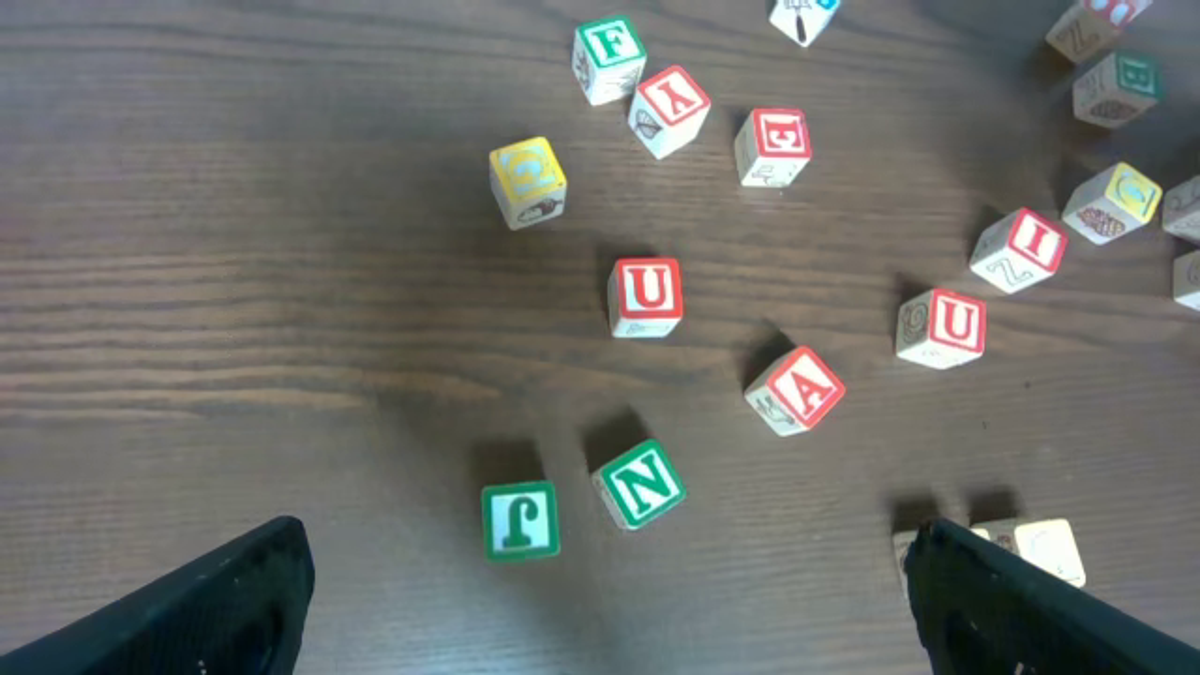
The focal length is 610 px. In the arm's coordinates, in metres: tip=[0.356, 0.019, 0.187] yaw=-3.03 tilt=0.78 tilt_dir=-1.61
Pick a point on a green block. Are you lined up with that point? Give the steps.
Green block: pixel (518, 505)
Going straight down, the gripper lands at: (541, 543)
Error right in the picture ≈ -0.010 m
Error up in the picture ≈ 0.015 m
Picture right, in the arm's axes = (cos(yaw), sin(yaw)) = (cos(-3.03), sin(-3.03)) = (-0.994, -0.111)
Picture up, in the arm's axes = (-sin(yaw), cos(yaw)) = (0.111, -0.994)
Move = error right * picture right + error up * picture up = -0.010 * (-0.994, -0.111) + 0.015 * (0.111, -0.994) = (0.012, -0.014) m
Target = tip + move = (0.356, 0.019) + (0.012, -0.014) = (0.368, 0.005) m
Length of the move = sqrt(0.012^2 + (-0.014)^2) = 0.018 m
Lined up (within 0.02 m)? 0.018 < 0.02, so yes
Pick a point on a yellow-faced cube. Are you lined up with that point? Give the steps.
Yellow-faced cube: pixel (527, 171)
Going straight down, the gripper lands at: (541, 543)
Error right in the picture ≈ -0.014 m
Error up in the picture ≈ 0.172 m
Picture right, in the arm's axes = (cos(yaw), sin(yaw)) = (cos(-3.03), sin(-3.03)) = (-0.994, -0.111)
Picture up, in the arm's axes = (-sin(yaw), cos(yaw)) = (0.111, -0.994)
Move = error right * picture right + error up * picture up = -0.014 * (-0.994, -0.111) + 0.172 * (0.111, -0.994) = (0.033, -0.169) m
Target = tip + move = (0.356, 0.019) + (0.033, -0.169) = (0.389, -0.150) m
Length of the move = sqrt(0.033^2 + (-0.169)^2) = 0.172 m
Lined up (within 0.02 m)? 0.172 >= 0.02, so no
